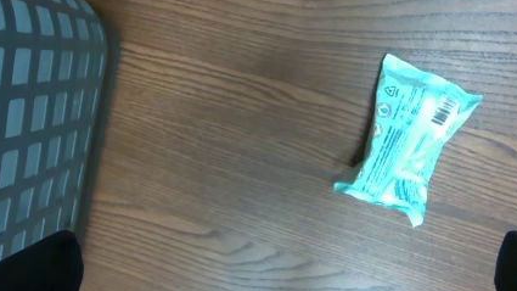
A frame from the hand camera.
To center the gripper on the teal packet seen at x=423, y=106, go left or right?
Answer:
right
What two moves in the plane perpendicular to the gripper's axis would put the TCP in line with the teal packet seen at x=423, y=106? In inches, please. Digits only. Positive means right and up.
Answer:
4.6, -2.6
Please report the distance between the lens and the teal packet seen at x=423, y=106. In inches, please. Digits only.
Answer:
12.8
